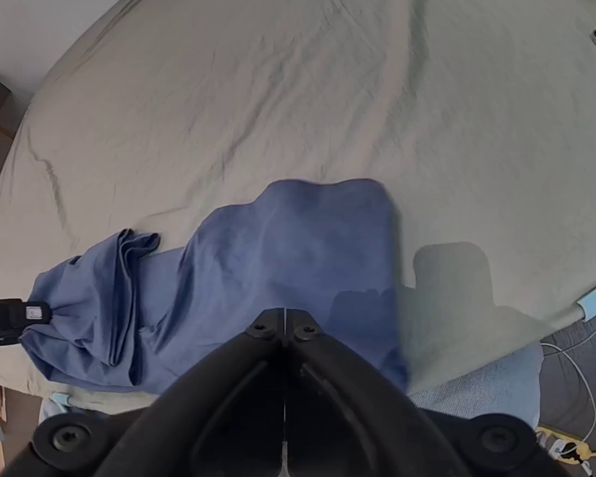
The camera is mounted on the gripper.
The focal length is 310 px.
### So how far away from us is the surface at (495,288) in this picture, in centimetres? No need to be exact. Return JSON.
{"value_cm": 19}

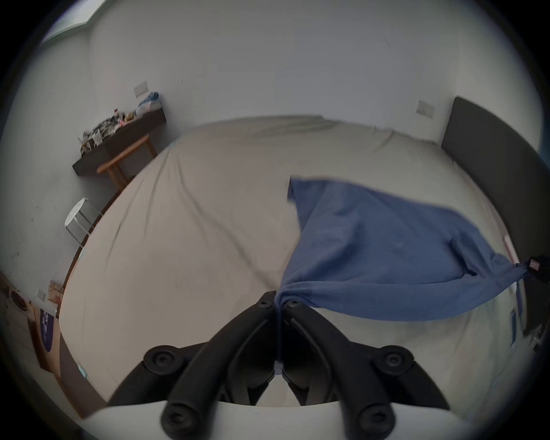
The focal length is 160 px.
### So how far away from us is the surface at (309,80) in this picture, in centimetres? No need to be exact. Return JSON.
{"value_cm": 75}

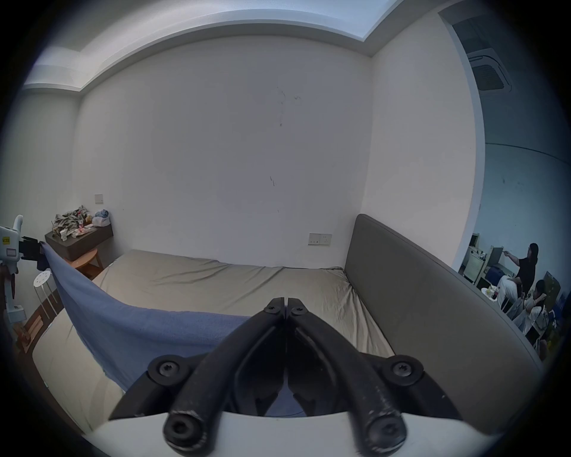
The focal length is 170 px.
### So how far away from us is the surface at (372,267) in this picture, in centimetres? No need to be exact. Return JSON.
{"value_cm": 92}

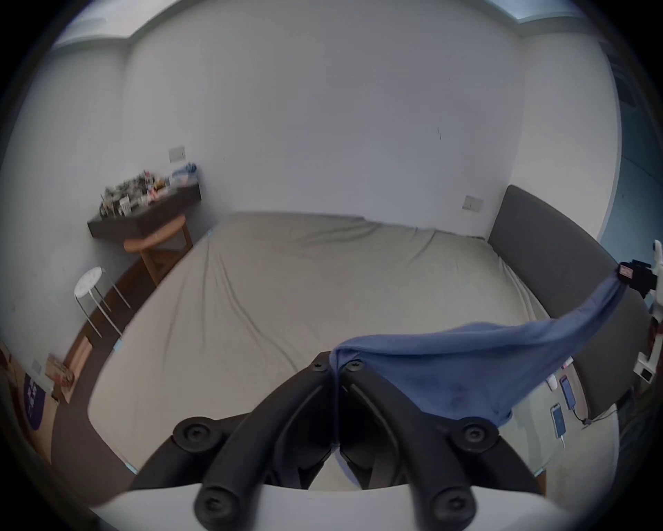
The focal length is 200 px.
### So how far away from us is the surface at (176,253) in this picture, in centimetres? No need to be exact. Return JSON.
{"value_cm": 151}

